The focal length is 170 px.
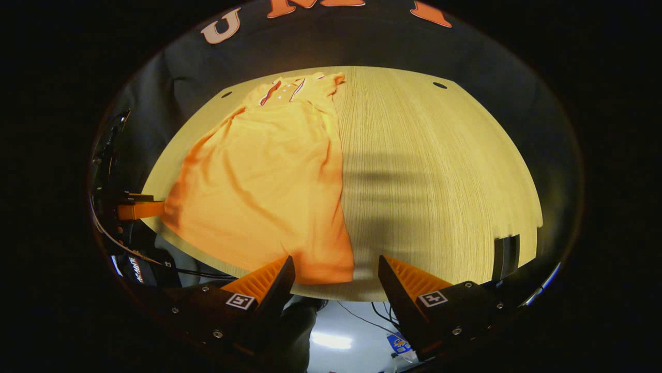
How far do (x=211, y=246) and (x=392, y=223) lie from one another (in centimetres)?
23.2

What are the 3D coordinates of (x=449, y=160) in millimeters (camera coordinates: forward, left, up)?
(209, -184, 53)

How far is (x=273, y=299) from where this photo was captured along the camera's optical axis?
0.266 ft

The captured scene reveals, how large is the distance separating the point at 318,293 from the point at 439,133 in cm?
33.3

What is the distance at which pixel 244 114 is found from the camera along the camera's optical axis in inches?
11.88

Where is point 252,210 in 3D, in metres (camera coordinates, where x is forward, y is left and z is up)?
(0.187, 0.098, -0.027)

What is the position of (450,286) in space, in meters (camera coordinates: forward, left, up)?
(0.072, -0.080, -0.072)

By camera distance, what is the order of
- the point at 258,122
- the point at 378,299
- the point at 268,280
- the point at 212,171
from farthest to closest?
the point at 258,122 → the point at 212,171 → the point at 378,299 → the point at 268,280

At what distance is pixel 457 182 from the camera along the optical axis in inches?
7.41

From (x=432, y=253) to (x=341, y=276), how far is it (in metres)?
0.104

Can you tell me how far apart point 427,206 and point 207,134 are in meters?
0.427

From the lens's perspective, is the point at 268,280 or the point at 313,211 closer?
the point at 268,280

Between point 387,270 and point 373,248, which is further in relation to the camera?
point 373,248

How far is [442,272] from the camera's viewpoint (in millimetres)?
133

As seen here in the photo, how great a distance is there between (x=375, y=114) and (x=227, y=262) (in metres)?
0.364

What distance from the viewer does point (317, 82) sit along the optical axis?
358mm

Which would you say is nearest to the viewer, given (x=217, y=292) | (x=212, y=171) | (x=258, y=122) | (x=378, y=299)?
(x=217, y=292)

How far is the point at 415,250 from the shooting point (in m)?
0.152

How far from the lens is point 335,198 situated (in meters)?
0.191

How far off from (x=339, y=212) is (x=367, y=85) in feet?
1.356

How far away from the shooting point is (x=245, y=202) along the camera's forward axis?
19.3 cm

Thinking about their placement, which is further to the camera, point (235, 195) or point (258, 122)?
point (258, 122)

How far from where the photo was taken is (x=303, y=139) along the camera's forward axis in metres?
0.242
